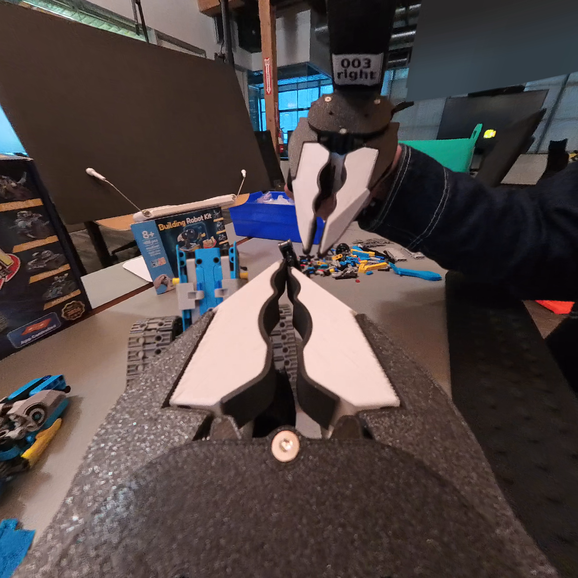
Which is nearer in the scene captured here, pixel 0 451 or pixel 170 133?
pixel 0 451

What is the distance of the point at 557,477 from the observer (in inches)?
6.70

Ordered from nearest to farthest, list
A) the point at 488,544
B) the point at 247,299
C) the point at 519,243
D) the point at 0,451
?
the point at 488,544
the point at 247,299
the point at 0,451
the point at 519,243

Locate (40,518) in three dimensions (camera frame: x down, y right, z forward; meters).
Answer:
(0.162, -0.176, 0.171)

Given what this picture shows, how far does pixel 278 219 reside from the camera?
2.170 feet

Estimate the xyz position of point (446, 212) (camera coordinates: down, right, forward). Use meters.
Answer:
(-0.083, 0.173, 0.265)

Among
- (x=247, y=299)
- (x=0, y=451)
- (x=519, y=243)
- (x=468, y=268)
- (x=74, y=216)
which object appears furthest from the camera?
(x=74, y=216)

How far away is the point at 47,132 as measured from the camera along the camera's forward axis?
0.336m

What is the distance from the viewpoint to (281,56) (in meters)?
4.847

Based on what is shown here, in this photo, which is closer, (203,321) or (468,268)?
(203,321)

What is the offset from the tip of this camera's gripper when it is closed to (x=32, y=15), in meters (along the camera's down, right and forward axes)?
(-0.362, -0.353, 0.181)

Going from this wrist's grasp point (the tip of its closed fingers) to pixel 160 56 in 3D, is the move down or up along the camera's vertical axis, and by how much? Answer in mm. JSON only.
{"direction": "up", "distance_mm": 420}

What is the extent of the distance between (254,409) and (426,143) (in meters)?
1.542

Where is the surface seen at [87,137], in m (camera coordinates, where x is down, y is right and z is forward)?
(-0.230, -0.305, 0.368)

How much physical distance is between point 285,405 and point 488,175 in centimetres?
119.0

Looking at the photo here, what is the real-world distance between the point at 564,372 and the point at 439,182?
37.2cm

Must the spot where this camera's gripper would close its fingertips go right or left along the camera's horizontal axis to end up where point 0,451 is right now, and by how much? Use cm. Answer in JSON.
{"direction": "left", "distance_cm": 21.4}

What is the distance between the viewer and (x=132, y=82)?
0.416m

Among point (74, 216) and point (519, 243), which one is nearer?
point (519, 243)

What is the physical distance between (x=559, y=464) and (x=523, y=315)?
0.217m

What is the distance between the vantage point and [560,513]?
0.153 metres

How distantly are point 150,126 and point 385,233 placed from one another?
1.466ft

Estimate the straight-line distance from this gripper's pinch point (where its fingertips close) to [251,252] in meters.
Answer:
0.485

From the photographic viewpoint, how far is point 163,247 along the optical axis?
434 millimetres

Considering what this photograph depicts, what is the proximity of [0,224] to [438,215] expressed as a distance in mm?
489

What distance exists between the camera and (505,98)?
13.919 ft

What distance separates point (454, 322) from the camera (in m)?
0.333
